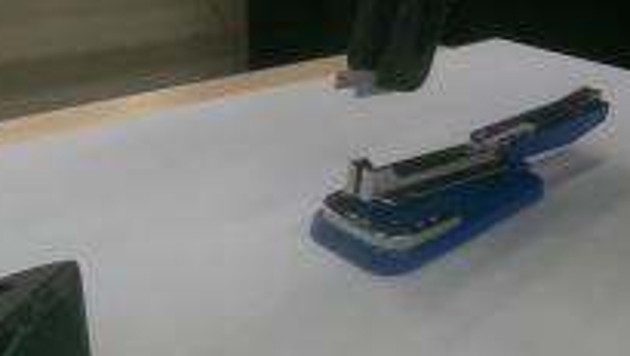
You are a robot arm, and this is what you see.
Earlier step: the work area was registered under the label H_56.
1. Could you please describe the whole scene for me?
A blue stapler with silver and dark metal parts lies opened out on a white surface. Dark gripper parts show at the top and at the lower left. A light wood-coloured edge runs behind the white surface, and the background is dim.
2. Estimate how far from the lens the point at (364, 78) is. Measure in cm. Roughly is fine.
29
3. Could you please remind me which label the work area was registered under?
The work area was registered under the label H_56.
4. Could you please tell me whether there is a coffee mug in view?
No, there isn't.
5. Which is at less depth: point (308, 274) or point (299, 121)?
point (308, 274)
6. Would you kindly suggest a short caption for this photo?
Blue stapler on a white surface
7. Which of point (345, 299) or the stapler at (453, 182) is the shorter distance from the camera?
point (345, 299)
